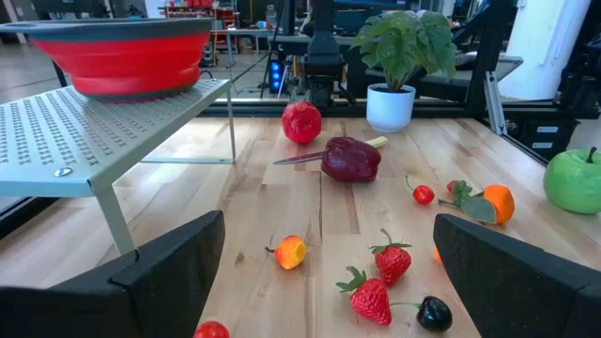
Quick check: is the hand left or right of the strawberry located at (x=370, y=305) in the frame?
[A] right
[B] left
[B]

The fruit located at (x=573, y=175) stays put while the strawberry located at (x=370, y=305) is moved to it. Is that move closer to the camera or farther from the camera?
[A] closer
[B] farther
[B]

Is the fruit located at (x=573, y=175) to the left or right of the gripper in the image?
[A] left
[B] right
[B]

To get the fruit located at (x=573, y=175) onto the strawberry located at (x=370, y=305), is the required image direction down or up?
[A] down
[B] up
[A]

